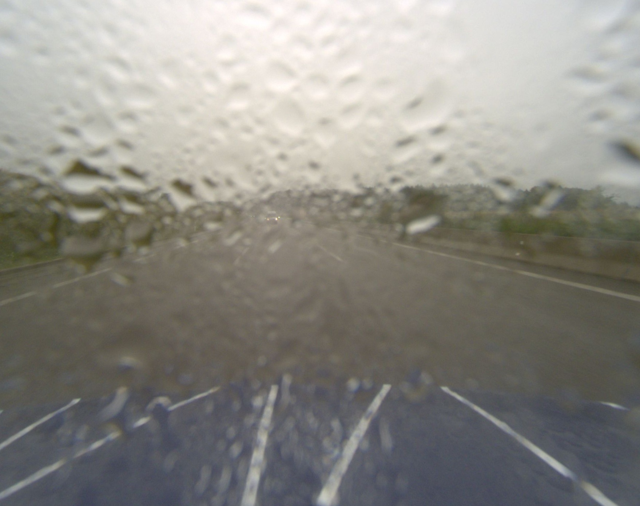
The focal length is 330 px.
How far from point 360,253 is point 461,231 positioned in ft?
13.5

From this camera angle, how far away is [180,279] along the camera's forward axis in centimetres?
862

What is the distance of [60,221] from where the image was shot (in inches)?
664

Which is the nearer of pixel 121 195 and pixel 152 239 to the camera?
pixel 152 239

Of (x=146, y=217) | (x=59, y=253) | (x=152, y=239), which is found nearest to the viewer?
(x=59, y=253)

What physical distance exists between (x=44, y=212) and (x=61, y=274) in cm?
989

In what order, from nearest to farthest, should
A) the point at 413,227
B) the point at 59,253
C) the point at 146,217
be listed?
the point at 59,253 < the point at 413,227 < the point at 146,217

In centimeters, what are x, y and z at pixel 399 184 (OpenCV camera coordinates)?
(69, -63, 306)

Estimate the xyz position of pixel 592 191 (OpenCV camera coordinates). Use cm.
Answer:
(2761, -666, 3796)

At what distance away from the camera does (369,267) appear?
10709 mm

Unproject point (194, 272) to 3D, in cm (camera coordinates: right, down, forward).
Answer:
(-395, 60, 993)

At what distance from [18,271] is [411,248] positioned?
15.3m

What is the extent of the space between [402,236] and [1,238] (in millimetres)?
19553

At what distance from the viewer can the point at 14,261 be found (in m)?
12.4

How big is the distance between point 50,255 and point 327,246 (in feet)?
44.7

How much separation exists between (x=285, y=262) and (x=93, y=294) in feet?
20.0

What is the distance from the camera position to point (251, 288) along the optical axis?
751cm

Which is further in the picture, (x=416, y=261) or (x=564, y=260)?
(x=416, y=261)

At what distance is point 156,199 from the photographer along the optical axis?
4643 centimetres

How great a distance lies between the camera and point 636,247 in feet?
26.1

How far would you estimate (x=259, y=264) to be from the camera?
1134 centimetres

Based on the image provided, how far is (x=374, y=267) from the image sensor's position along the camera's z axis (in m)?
10.6

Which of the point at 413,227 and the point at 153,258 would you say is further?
the point at 413,227
